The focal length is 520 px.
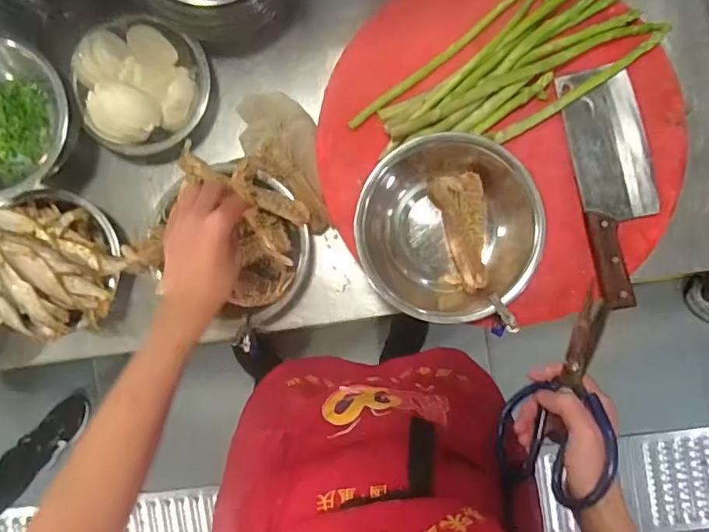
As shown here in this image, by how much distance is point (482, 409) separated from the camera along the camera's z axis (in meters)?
0.609

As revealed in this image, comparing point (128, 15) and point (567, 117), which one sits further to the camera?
point (128, 15)

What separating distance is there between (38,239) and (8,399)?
130.5 centimetres

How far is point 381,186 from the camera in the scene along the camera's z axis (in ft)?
1.923

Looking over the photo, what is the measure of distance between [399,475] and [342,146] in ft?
1.288

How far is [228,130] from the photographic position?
0.744 m

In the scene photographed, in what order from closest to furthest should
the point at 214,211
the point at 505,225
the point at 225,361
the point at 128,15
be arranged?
the point at 214,211 < the point at 505,225 < the point at 128,15 < the point at 225,361

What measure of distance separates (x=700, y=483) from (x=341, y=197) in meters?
1.616

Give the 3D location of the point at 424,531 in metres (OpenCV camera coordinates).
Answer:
(0.049, 0.185, 0.360)

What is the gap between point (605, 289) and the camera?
61.6 centimetres

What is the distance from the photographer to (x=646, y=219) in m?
0.635

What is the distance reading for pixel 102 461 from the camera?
1.343 ft

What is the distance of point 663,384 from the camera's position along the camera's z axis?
157.4cm

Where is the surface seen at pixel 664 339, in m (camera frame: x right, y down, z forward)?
(0.941, 0.224, 1.568)

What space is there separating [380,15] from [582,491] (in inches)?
22.69

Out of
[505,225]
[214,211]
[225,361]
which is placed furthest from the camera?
[225,361]

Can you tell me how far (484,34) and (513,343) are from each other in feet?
3.532

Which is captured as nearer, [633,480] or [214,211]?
[214,211]

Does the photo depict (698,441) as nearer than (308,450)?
No

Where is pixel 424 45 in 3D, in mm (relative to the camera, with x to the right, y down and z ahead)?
(88, -277, 649)

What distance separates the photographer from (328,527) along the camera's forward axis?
380mm

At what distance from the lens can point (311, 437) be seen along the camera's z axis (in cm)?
53.6

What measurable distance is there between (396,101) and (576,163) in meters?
0.231
